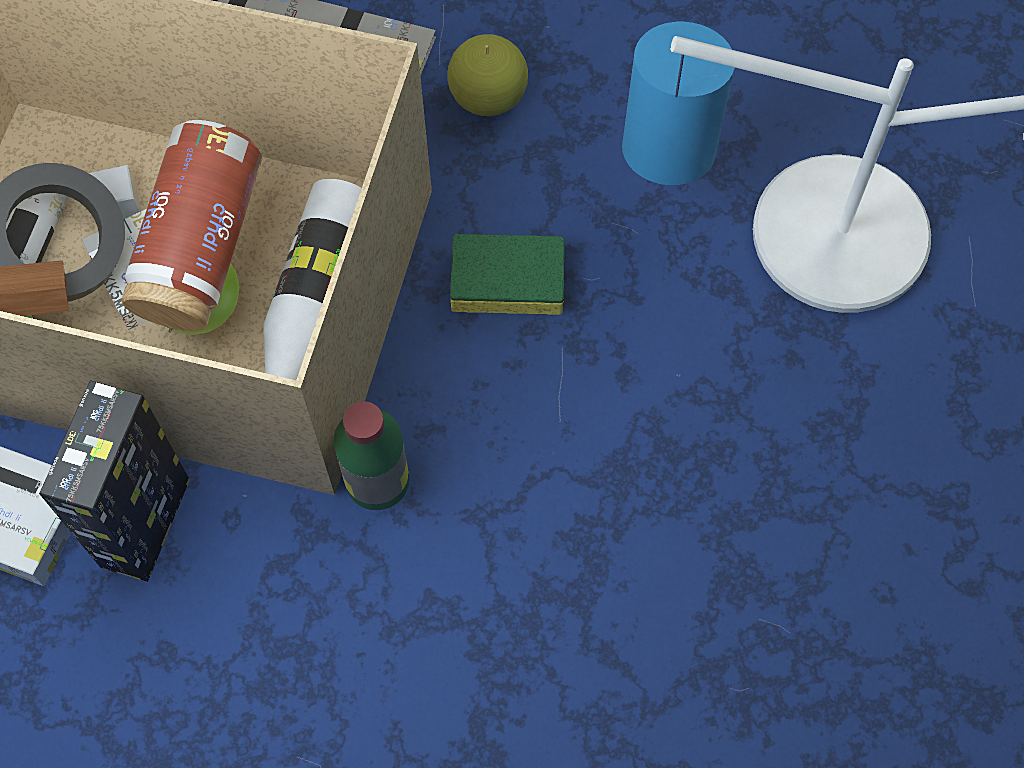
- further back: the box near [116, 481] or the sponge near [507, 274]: the sponge
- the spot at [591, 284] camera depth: 136 cm
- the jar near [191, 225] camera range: 118 cm
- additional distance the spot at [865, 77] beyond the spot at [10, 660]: 22 cm
